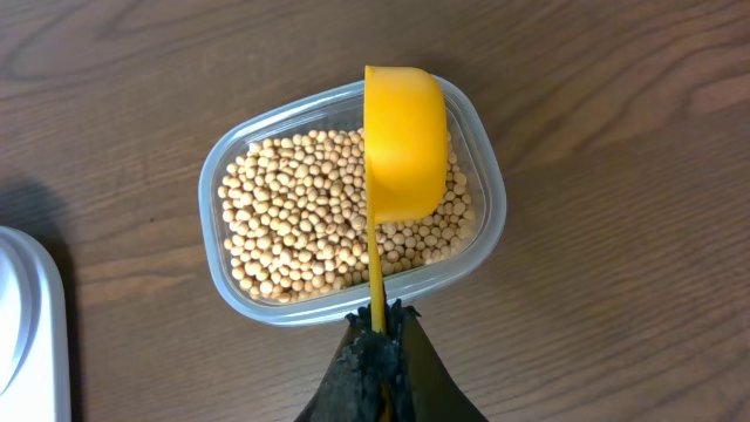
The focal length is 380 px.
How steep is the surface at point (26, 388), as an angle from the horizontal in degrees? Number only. 4
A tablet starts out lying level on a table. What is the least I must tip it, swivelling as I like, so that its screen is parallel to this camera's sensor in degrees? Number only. 15
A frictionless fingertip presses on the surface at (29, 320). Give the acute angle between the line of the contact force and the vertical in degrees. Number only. 80
